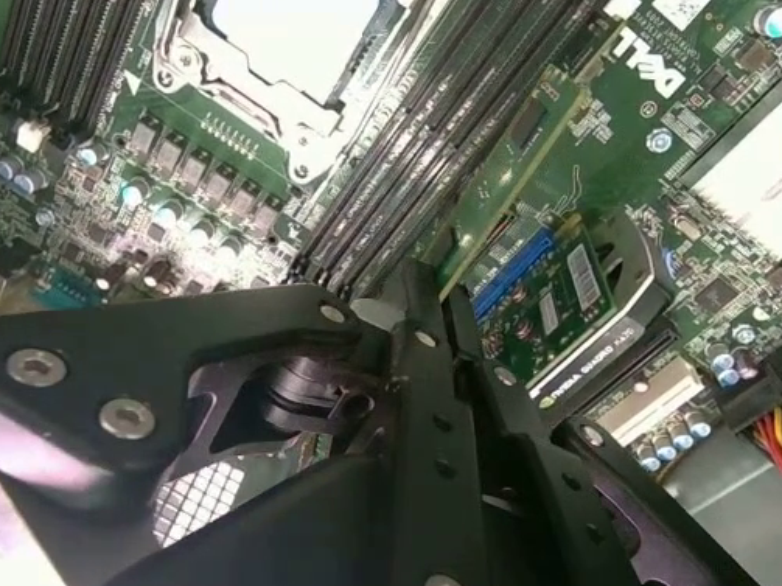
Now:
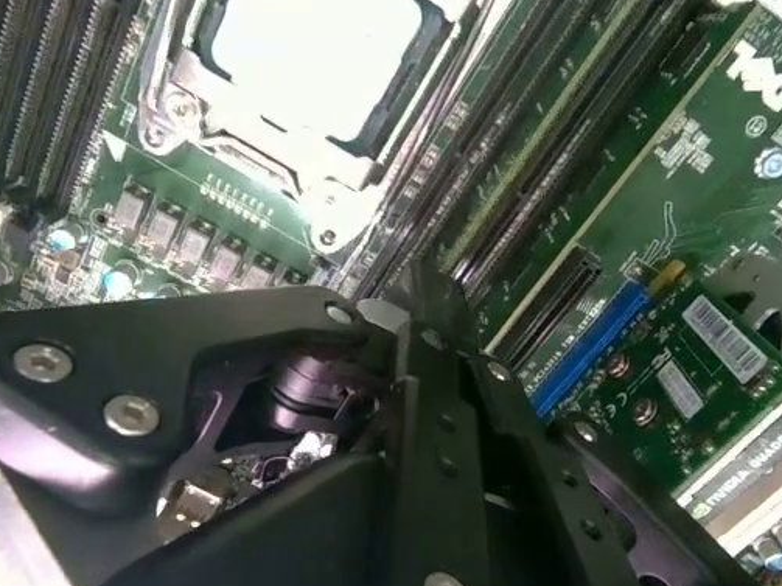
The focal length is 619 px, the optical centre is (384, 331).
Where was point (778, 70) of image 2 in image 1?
[667, 65]
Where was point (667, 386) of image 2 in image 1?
[543, 310]
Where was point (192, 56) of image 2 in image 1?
[195, 17]
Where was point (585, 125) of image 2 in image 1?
[511, 96]
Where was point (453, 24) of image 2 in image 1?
[405, 7]
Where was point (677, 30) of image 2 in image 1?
[583, 27]
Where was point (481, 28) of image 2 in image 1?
[428, 11]
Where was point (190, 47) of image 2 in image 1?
[194, 9]
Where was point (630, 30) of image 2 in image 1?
[547, 23]
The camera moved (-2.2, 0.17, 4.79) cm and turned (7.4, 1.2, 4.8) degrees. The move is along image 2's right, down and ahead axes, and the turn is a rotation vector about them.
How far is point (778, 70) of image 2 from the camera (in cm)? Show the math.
Match in image 1: (667, 65)
Lens distortion: small
With the camera's turn undone = (667, 65) rotated by (-7.4, -1.2, -4.8) degrees = (620, 136)
Shift in x = 620 - 778 = -158 px
Pixels from centre = 620 - 384 = 236 px
Depth = (focal length · move right - pixels from centre · move ahead) / shift = (619 · (-2.2) - 236 · 4.79) / (-158) = (-1361.8 - 1130.44) / (-158) = -2492.24 / (-158) = 15.8 cm
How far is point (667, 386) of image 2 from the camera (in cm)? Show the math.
Match in image 1: (543, 310)
Lens distortion: small
With the camera's turn undone = (543, 310) rotated by (-7.4, -1.2, -4.8) degrees = (531, 377)
Shift in x = 531 - 667 = -136 px
Pixels from centre = 531 - 384 = 147 px
Depth = (focal length · move right - pixels from centre · move ahead) / shift = (619 · (-2.2) - 147 · 4.79) / (-136) = (-1361.8 - 704.13) / (-136) = -2065.93 / (-136) = 15.2 cm
